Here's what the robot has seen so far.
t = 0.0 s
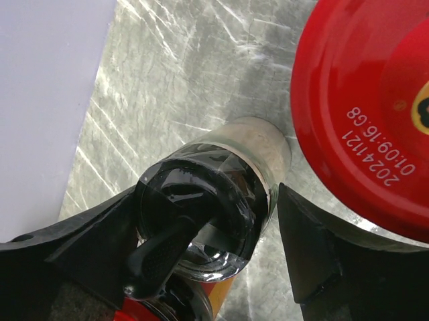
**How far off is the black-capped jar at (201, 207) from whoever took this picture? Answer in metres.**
0.111 metres

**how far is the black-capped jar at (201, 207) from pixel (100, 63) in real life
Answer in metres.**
0.206 metres

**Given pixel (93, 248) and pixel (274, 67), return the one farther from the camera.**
pixel (274, 67)

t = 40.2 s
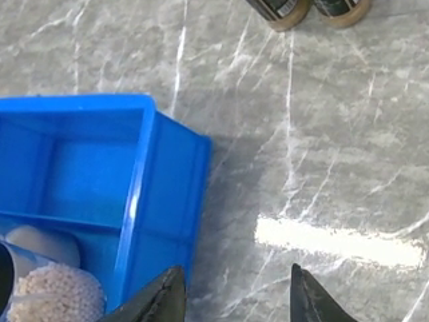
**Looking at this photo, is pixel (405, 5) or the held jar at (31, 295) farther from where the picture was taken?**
pixel (405, 5)

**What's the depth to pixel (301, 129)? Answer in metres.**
0.398 metres

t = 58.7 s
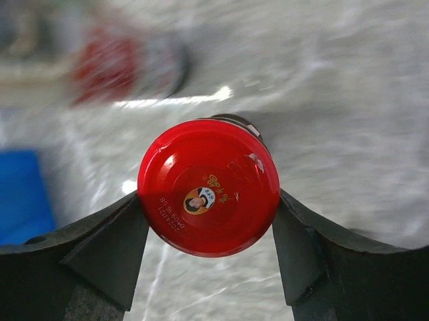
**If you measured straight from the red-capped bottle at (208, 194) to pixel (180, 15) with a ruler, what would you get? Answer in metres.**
0.199 metres

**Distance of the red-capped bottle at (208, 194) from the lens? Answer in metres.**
0.121 metres

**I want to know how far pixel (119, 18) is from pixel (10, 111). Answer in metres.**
0.191 metres

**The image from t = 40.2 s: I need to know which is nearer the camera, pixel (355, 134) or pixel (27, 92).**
pixel (355, 134)

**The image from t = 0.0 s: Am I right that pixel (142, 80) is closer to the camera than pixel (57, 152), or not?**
yes

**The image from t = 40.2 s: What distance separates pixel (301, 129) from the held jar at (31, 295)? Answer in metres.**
0.220 metres

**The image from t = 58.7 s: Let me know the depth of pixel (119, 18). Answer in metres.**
0.260 metres

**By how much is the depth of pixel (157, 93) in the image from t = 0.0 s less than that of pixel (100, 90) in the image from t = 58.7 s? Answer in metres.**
0.053 metres

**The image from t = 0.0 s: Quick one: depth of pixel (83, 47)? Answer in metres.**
0.227 metres

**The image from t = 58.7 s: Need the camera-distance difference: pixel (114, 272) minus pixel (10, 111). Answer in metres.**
-0.231 metres

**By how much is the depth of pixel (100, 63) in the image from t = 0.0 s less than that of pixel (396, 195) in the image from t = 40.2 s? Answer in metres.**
0.099 metres

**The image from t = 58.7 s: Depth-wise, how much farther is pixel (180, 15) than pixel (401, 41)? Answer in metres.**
0.036 metres

